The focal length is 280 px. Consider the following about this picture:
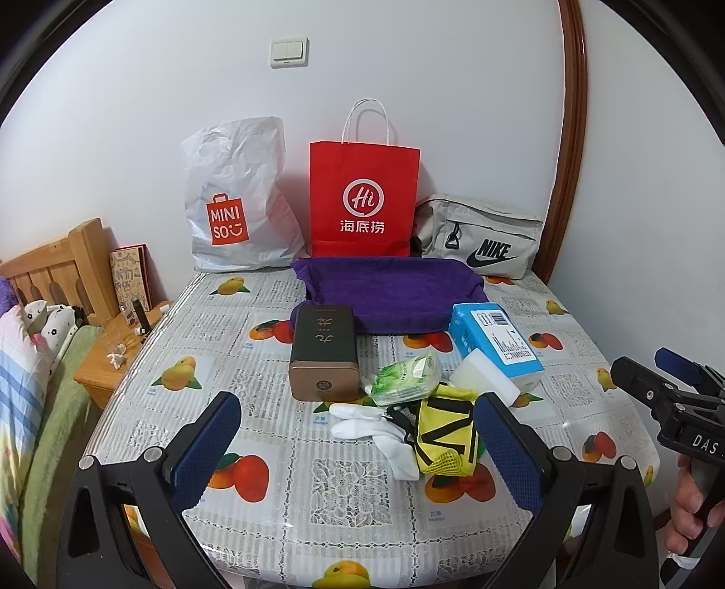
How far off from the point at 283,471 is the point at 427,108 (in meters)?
0.767

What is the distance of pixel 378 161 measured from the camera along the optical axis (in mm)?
502

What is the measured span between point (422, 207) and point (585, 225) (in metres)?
0.508

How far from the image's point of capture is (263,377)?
35.6 centimetres

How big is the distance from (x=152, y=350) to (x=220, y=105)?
0.588 metres

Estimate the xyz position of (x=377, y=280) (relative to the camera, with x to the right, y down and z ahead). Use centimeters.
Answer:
(4.1, -7.2, 57.5)

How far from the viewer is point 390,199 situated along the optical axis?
551mm

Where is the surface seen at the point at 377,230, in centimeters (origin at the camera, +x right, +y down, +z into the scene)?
(4.2, -18.5, 59.1)

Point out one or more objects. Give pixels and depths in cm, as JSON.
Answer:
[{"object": "white Miniso bag", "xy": [235, 199], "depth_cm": 45.2}, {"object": "red paper bag", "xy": [362, 199], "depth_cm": 54.9}, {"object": "grey Nike pouch", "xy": [482, 238], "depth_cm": 58.7}, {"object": "table", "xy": [281, 512], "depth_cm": 21.4}, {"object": "crumpled green-and-white tissue packet", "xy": [405, 376], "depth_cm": 29.5}, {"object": "purple towel", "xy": [389, 292], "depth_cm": 53.9}]

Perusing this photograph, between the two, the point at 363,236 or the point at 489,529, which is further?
the point at 363,236

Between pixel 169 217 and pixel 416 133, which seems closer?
pixel 416 133

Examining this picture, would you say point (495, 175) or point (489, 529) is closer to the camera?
point (489, 529)

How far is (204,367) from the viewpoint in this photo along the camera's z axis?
352 millimetres

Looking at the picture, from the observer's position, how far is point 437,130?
56.5 cm

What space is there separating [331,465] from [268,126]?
0.542 m

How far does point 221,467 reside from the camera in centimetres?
24.2

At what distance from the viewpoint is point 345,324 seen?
0.362m

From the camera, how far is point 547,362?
1.328 feet
